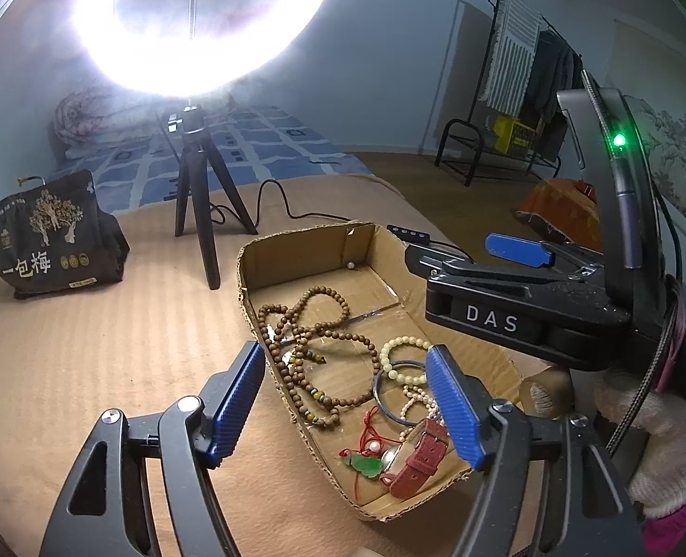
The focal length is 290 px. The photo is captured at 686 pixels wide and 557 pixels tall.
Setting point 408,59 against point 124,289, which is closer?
point 124,289

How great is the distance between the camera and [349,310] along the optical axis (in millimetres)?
300

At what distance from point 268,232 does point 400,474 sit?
1.157 feet

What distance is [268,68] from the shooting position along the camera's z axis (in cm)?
116.8

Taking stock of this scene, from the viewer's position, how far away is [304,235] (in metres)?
0.299

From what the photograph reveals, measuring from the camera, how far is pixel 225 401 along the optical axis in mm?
79

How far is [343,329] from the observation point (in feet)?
0.932

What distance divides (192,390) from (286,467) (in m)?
0.105

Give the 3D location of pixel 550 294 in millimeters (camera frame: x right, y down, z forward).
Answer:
(71, 6, 80)

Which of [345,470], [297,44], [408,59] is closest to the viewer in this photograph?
[345,470]

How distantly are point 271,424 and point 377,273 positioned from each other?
0.702 feet

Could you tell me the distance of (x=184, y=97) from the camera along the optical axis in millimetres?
219

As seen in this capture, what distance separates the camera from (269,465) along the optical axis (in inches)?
7.06

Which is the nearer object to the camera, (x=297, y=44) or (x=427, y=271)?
(x=427, y=271)

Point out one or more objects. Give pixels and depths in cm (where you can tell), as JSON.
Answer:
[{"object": "black tripod", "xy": [198, 204], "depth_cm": 27.6}, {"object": "brown wooden bead string", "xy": [323, 324]}, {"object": "cream bead bracelet", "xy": [404, 357]}, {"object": "open cardboard box", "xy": [295, 245], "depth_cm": 30.0}, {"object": "green pendant", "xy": [365, 466], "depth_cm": 18.1}, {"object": "dark snack bag", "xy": [49, 241]}]

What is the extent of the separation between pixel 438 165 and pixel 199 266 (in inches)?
74.11

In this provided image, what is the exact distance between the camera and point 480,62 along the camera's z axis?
1.552 meters

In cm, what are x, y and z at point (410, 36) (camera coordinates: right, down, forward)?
(43.0, -152.4, 128.8)
